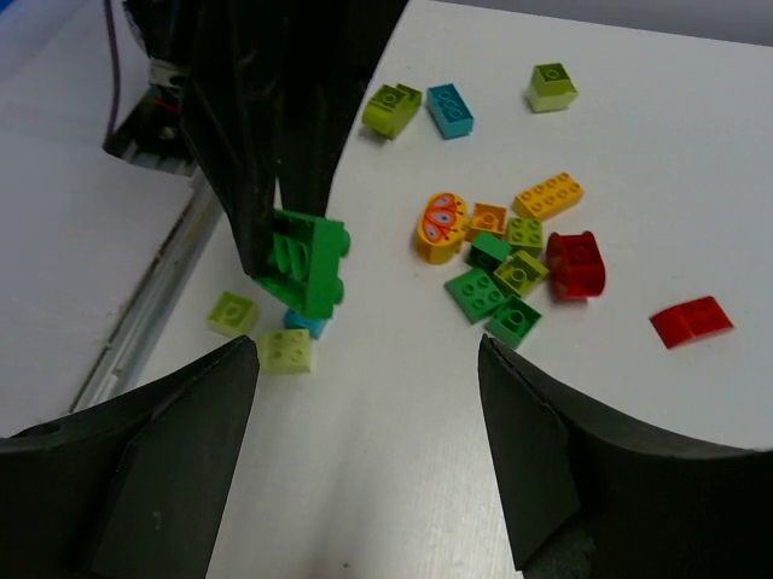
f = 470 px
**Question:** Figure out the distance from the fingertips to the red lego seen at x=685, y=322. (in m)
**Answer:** 0.355 m

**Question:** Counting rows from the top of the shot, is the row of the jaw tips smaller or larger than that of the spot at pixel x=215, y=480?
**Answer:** smaller

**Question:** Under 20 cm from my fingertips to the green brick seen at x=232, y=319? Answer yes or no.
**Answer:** no

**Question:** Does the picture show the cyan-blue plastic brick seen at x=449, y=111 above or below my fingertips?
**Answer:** above

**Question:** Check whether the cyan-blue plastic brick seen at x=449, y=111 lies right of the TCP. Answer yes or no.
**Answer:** yes

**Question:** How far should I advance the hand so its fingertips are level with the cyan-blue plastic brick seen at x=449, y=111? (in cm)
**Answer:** 40.3 cm

